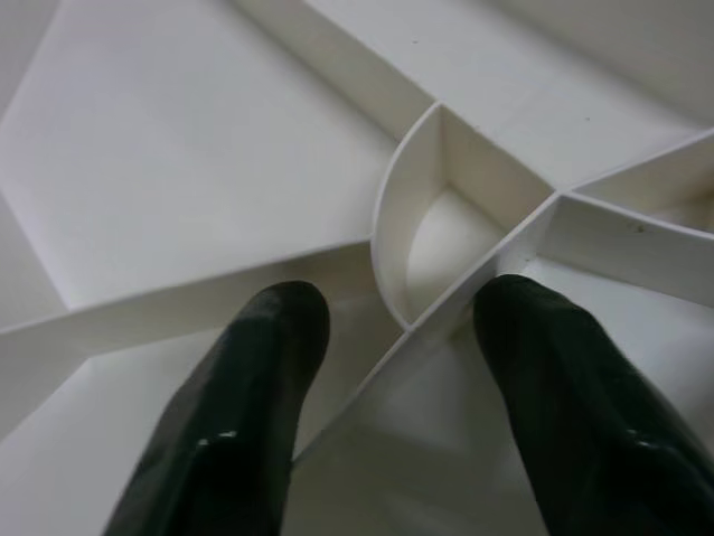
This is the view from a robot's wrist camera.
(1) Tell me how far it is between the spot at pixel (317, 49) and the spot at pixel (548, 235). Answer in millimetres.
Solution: 95 millimetres
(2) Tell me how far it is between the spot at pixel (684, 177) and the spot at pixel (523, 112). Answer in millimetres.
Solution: 48 millimetres
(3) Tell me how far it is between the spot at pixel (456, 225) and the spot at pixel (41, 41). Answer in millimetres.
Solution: 221 millimetres
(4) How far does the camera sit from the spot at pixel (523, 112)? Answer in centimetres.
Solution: 12.6 centimetres
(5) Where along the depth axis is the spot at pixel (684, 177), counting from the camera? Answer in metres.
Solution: 0.090 metres
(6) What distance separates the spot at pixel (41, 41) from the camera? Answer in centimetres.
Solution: 21.5 centimetres
